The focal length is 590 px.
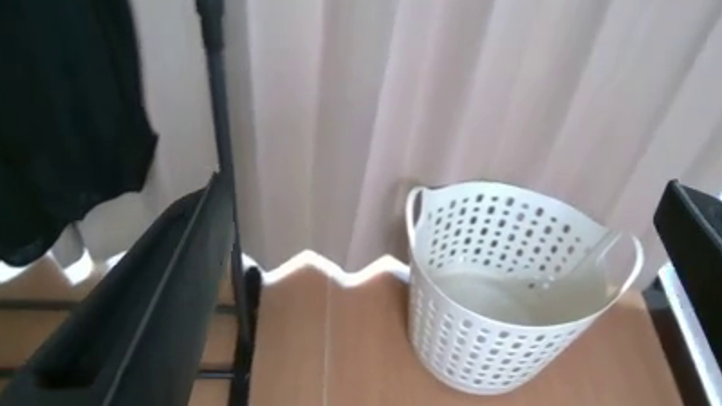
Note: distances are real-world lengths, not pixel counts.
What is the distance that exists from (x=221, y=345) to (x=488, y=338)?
1.909 ft

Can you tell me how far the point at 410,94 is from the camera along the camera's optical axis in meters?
1.036

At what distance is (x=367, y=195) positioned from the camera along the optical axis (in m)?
1.193

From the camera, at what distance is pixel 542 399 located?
4.069 feet

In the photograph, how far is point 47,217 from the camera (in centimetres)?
87.8

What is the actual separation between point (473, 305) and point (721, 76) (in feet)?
2.276

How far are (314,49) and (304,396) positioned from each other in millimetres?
688

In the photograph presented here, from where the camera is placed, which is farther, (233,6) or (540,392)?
(540,392)

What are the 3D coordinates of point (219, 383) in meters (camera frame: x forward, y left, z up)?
(1.195, 0.292, -0.373)

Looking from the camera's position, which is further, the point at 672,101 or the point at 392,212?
the point at 392,212

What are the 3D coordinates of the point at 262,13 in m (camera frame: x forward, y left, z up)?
(0.903, 0.149, 0.287)

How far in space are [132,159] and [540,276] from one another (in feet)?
2.960

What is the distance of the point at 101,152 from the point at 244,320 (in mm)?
440

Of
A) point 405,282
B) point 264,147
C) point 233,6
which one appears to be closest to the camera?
point 233,6

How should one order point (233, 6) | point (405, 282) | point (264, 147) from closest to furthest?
point (233, 6), point (264, 147), point (405, 282)

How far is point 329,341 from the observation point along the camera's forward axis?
1.288 metres

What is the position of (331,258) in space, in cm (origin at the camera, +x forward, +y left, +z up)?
(140.0, 7.2, -13.6)

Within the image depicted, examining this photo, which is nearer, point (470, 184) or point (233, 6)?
point (233, 6)

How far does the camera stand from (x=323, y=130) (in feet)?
3.738

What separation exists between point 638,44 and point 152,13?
0.783m

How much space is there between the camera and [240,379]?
3.865ft

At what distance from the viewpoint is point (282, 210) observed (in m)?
1.261

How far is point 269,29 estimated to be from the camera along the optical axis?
0.931 meters
